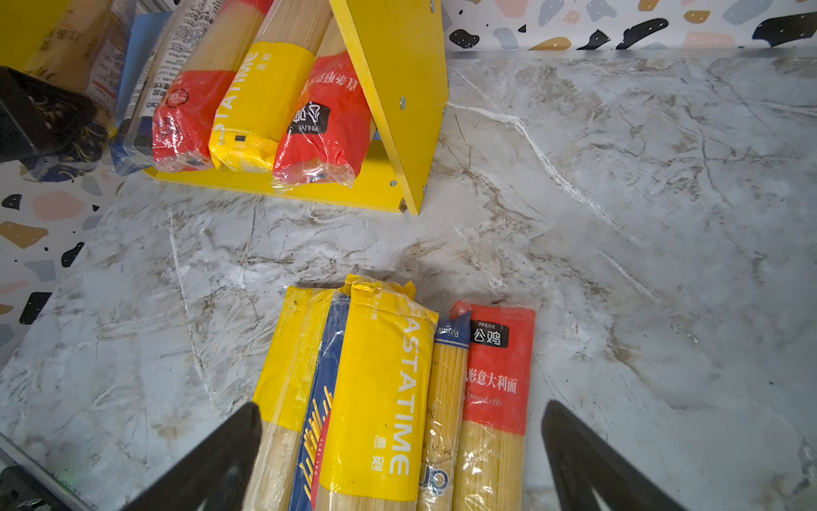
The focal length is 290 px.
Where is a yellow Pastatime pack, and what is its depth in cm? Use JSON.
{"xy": [372, 455], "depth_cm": 22.3}
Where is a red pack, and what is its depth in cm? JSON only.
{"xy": [324, 144], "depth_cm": 21.9}
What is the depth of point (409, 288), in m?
0.330
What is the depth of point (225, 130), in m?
0.248
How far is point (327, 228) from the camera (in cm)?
40.9
